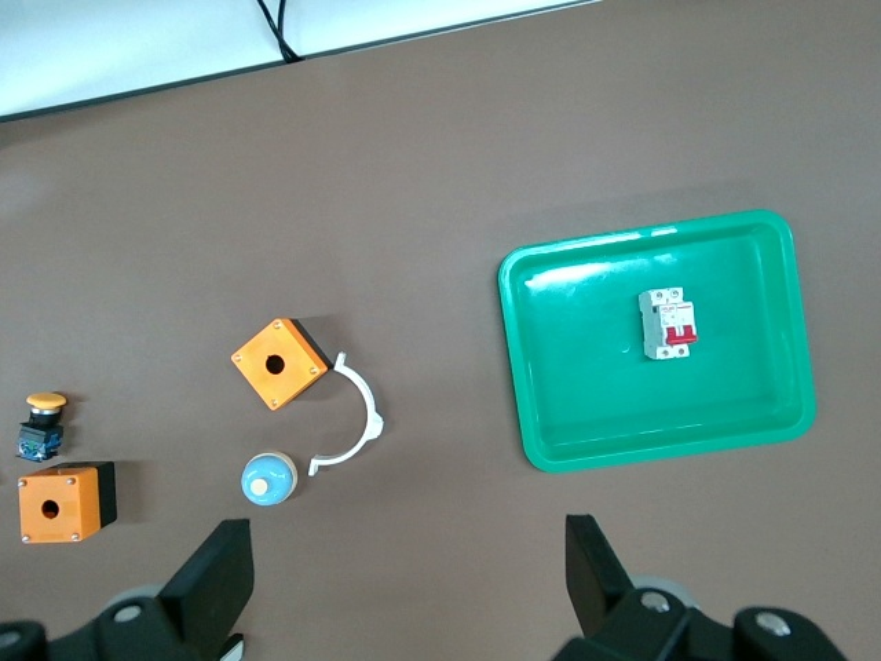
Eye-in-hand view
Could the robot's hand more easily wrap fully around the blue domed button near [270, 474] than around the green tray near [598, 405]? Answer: Yes.
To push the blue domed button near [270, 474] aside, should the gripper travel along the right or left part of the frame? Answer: Left.
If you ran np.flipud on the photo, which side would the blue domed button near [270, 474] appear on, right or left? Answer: Left.
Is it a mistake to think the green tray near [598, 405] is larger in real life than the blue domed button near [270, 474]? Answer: No.
